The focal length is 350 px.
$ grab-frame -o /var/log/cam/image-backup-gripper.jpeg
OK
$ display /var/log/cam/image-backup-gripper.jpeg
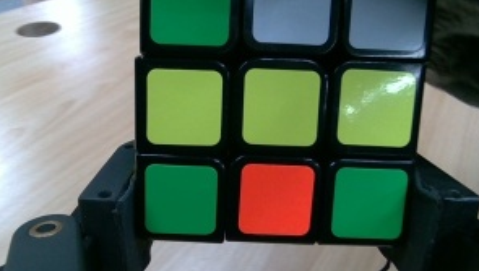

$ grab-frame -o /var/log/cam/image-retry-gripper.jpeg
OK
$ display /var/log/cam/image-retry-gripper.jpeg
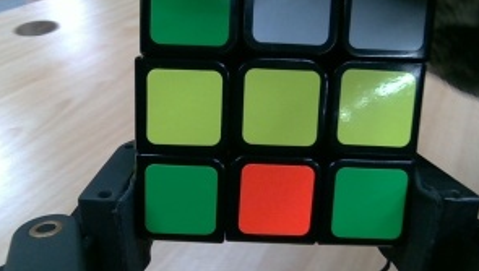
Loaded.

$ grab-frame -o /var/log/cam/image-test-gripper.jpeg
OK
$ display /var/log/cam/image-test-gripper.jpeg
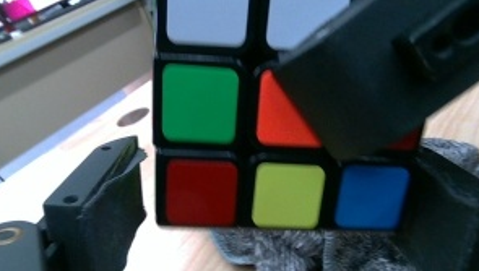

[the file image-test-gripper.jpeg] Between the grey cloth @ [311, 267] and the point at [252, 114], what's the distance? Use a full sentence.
As the crow flies, the grey cloth @ [311, 267] to the point at [252, 114] is 0.117 meters.

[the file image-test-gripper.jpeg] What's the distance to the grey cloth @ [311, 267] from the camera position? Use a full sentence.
In camera coordinates, the grey cloth @ [311, 267] has a depth of 0.169 meters.

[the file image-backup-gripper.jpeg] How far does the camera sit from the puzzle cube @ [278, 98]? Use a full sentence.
From the lens, the puzzle cube @ [278, 98] is about 0.078 meters away.

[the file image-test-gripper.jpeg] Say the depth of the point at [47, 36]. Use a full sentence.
From the lens, the point at [47, 36] is about 1.475 meters away.

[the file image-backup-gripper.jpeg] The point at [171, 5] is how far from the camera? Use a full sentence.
By my estimate, the point at [171, 5] is 0.074 meters from the camera.

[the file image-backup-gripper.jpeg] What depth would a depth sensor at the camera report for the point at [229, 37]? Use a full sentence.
From where the picture was taken, the point at [229, 37] is about 0.075 meters away.

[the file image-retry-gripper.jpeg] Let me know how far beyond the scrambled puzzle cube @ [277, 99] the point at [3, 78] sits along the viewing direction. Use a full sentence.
Subtracting the depth of the scrambled puzzle cube @ [277, 99] from that of the point at [3, 78] gives 0.240 meters.

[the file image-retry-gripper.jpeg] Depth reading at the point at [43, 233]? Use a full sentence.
From where the picture was taken, the point at [43, 233] is about 0.068 meters away.

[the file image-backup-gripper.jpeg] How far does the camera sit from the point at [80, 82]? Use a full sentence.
The point at [80, 82] appears at a camera distance of 0.324 meters.

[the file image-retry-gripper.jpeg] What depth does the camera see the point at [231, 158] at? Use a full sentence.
The point at [231, 158] appears at a camera distance of 0.080 meters.

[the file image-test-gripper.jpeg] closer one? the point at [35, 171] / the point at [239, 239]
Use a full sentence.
Of the two, the point at [35, 171] and the point at [239, 239], the one nearest the camera is the point at [239, 239].

